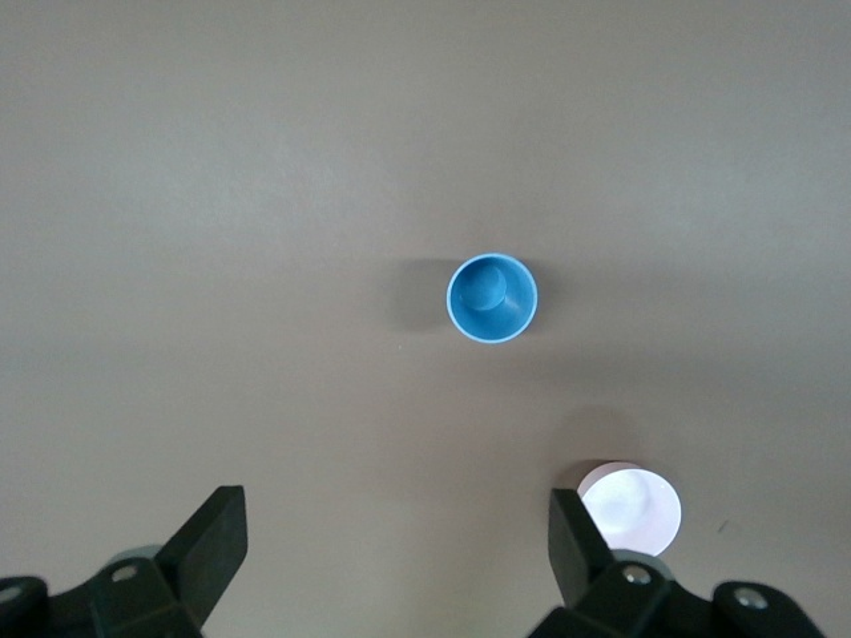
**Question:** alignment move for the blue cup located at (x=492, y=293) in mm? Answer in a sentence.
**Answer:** The end effector points straight at the blue cup located at (x=492, y=293) after shifting 79 mm right and 61 mm up.

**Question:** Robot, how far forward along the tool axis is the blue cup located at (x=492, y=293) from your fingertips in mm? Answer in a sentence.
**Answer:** Counting only the direction the gripper points, the blue cup located at (x=492, y=293) is ahead of the jaw tips by 414 mm.

